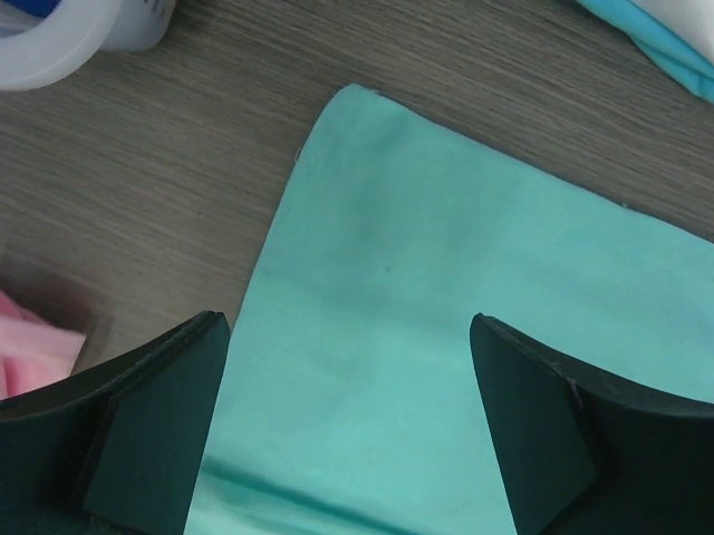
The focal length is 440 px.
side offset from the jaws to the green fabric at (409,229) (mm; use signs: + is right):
+32
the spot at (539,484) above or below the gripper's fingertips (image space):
below
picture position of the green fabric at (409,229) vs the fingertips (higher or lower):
higher
